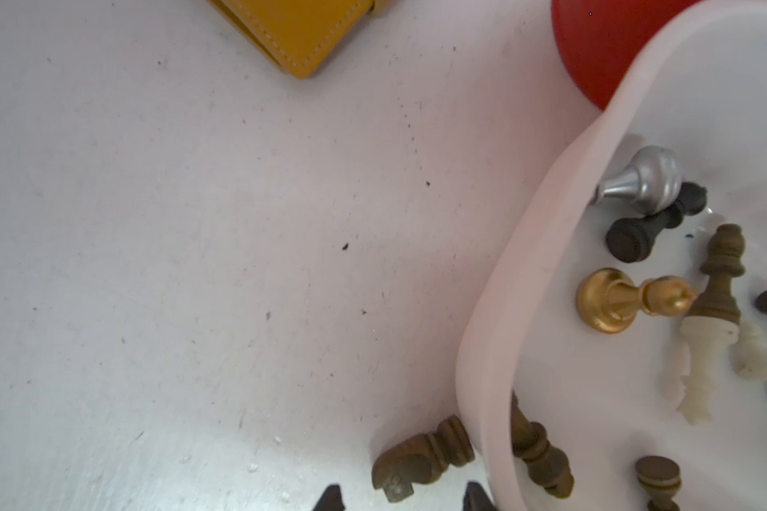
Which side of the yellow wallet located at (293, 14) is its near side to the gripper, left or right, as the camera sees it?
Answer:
right
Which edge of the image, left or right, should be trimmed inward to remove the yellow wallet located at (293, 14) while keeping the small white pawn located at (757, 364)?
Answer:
left
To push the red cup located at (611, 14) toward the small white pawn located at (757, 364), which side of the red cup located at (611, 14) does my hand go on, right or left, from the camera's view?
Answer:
left
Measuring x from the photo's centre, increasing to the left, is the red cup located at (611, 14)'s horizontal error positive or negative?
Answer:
negative
